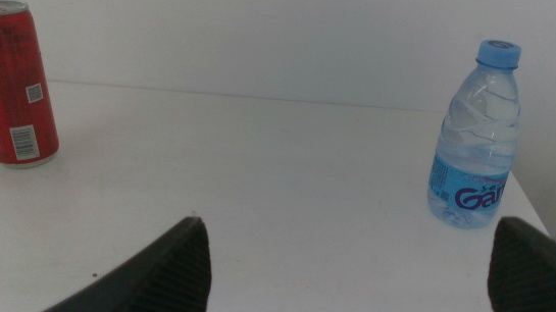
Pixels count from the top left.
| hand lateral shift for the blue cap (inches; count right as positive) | 4.8 |
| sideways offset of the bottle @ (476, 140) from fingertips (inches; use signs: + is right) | 4.5 |
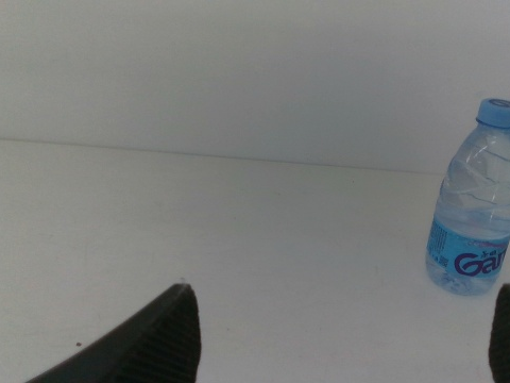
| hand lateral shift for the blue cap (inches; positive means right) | 4.7 |
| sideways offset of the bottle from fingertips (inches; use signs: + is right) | 4.5 |
